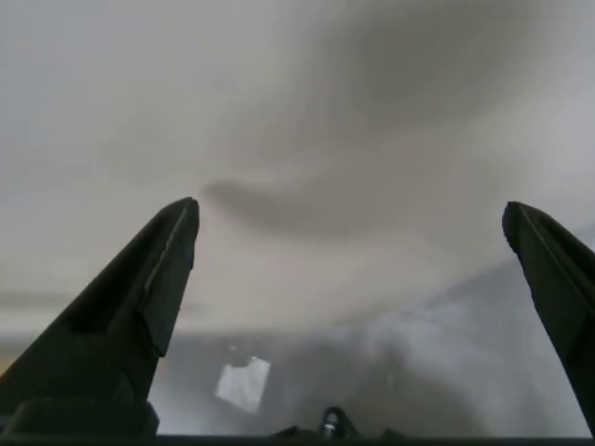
What's the distance from my viewpoint to the spot at pixel (211,377)?
A: 247 mm B: 469 mm C: 1694 mm D: 892 mm
D
Is the spot at pixel (310,356) more in the foreground than the spot at pixel (577,424)?
A: No B: Yes
A
From where the camera sits, does the spot at pixel (507,317) lie nearer than the spot at pixel (252,402)?
A: No B: Yes
B
Report the depth value at the spot at pixel (384,369).
A: 1141 mm B: 451 mm C: 717 mm D: 283 mm
C
